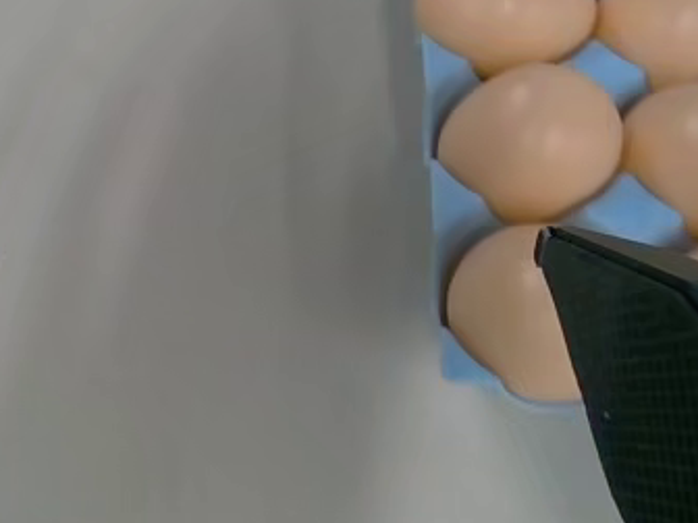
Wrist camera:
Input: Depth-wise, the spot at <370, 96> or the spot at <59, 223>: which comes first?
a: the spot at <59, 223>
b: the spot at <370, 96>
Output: a
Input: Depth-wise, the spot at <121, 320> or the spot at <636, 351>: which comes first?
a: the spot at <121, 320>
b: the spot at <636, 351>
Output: b
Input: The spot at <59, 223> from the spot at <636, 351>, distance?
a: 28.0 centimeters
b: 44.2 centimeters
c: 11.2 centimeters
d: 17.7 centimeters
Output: d
